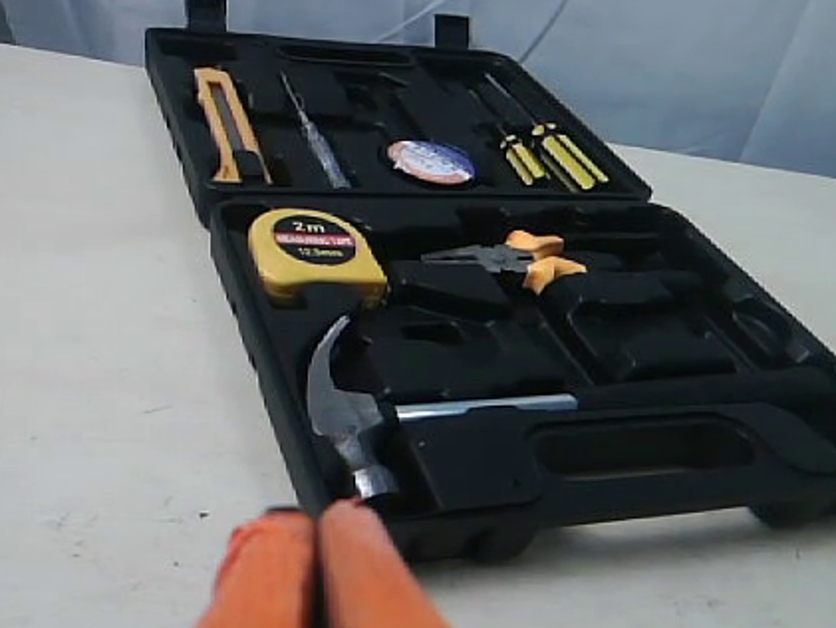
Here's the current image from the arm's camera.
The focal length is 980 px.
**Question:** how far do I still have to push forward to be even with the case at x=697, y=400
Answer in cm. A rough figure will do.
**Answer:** Roughly 26 centimeters.

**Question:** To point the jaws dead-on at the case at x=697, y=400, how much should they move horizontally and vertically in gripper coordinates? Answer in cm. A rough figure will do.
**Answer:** 16 centimeters to the right, then 10 centimeters down.

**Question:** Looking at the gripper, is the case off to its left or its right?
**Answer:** Right.

